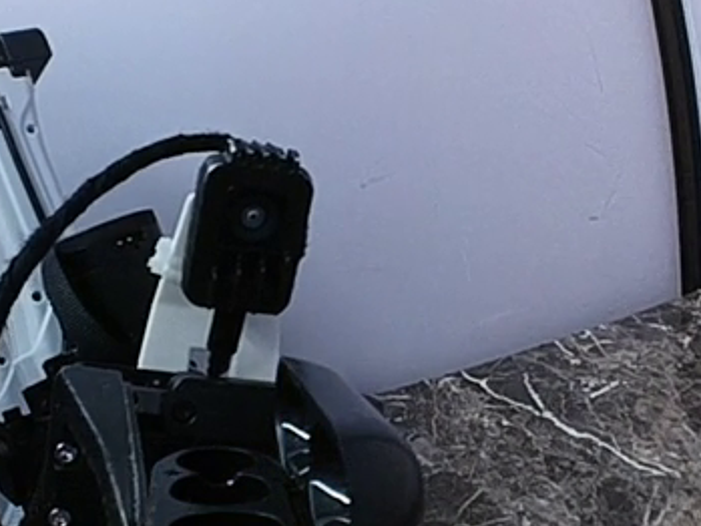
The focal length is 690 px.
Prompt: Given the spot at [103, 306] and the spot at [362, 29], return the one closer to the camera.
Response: the spot at [103, 306]

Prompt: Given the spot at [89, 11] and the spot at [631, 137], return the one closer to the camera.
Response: the spot at [89, 11]

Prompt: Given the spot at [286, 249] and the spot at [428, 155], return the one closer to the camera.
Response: the spot at [286, 249]

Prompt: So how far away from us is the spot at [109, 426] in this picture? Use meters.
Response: 0.180 m

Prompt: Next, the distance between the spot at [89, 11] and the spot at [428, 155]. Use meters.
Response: 0.383 m

